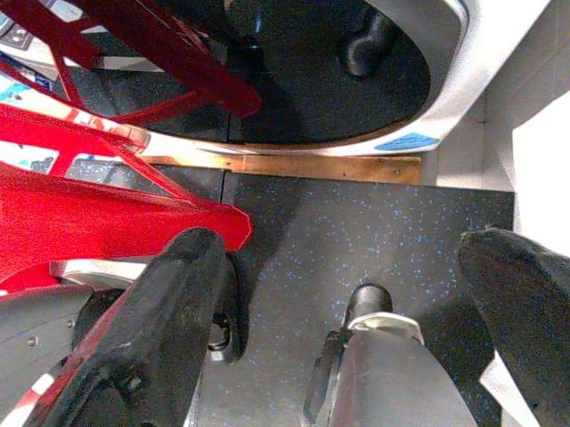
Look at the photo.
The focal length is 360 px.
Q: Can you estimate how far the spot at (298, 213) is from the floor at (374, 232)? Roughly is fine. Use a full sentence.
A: As the crow flies, the floor at (374, 232) to the spot at (298, 213) is 133 millimeters.
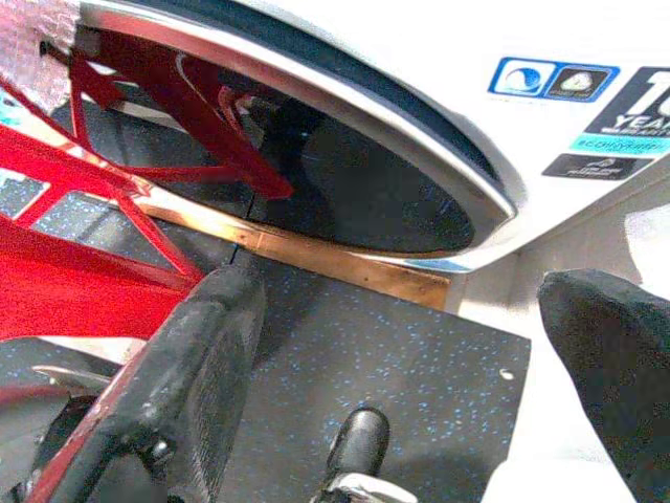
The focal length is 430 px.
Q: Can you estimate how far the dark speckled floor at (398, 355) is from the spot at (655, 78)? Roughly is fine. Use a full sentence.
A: As the crow flies, the spot at (655, 78) to the dark speckled floor at (398, 355) is 520 millimeters.
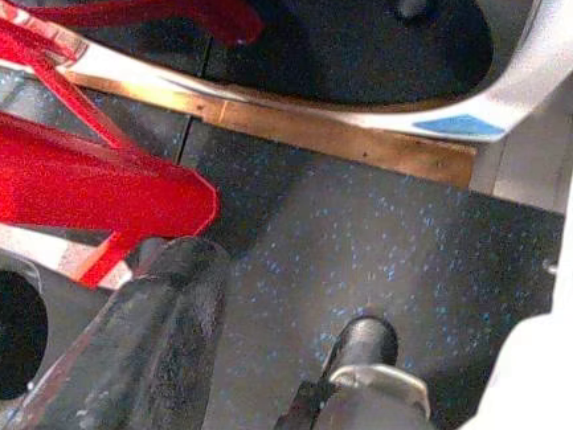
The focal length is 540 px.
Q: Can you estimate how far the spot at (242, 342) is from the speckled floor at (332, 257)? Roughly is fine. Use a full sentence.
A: As the crow flies, the speckled floor at (332, 257) to the spot at (242, 342) is 148 millimeters.
